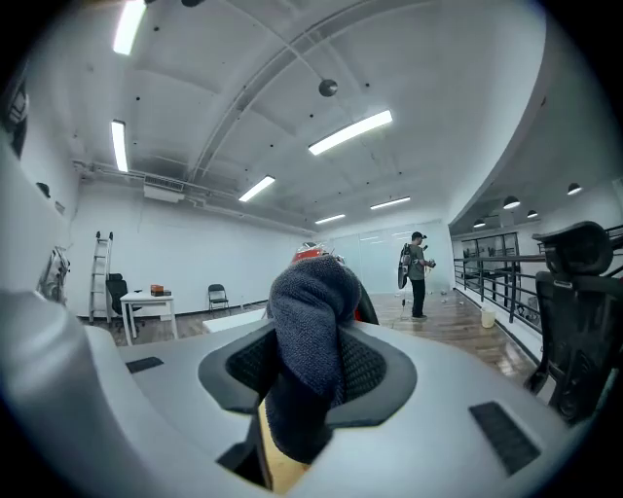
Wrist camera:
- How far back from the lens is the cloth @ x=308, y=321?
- about 8.0 centimeters
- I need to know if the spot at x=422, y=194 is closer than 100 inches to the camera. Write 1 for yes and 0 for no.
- 0
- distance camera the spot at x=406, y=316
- about 254.0 centimeters
